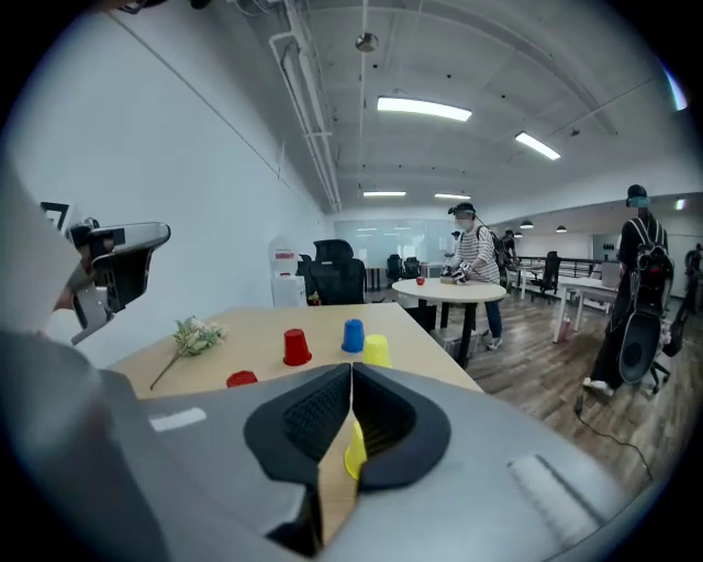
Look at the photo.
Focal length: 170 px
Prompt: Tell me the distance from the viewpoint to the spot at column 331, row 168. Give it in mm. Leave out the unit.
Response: 2705

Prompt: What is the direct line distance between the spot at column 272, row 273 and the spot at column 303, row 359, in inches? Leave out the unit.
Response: 60.9

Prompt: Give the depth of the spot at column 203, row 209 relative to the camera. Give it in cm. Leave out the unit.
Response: 77.5

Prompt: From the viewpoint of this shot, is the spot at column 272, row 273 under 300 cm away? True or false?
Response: true

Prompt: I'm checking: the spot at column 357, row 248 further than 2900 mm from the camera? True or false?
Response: true

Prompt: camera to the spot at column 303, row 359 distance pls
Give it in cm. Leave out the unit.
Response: 37.8

